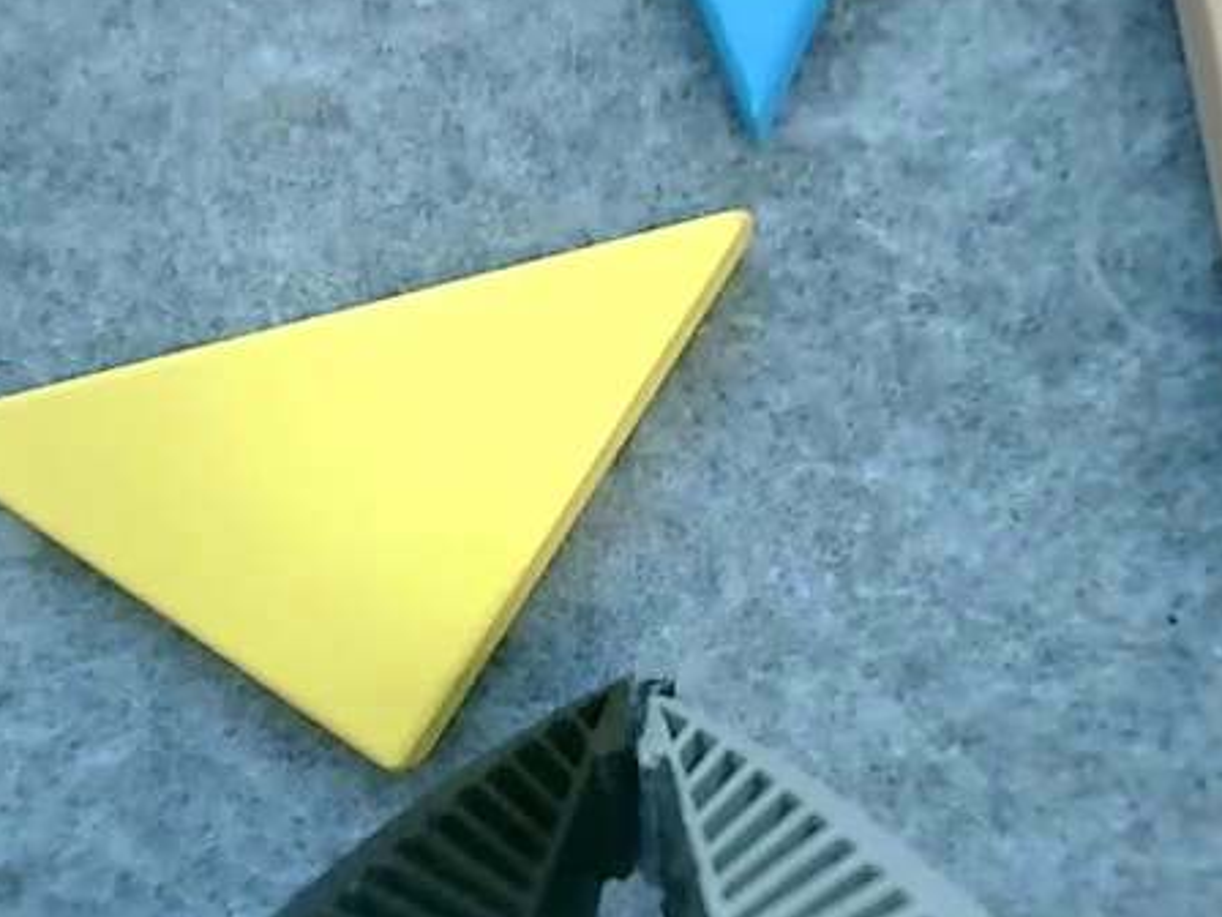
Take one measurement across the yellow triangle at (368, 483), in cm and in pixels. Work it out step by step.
Real size: about 4.5 cm
Endpoints: (326, 316), (435, 741)
Size in the image = sqrt((435 - 326)^2 + (741 - 316)^2) = 439 px
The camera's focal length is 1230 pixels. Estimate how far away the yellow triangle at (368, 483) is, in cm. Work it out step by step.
Distance from the camera = focal length * real size / size in the image = 1230 * 4.5 / 439 = 12.6 cm
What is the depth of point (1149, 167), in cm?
12.6
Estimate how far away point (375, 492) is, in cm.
12.4
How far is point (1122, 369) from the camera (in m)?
0.126
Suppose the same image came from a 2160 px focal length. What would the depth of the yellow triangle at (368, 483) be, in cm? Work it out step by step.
Distance from the camera = focal length * real size / size in the image = 2160 * 4.5 / 439 = 22.1 cm
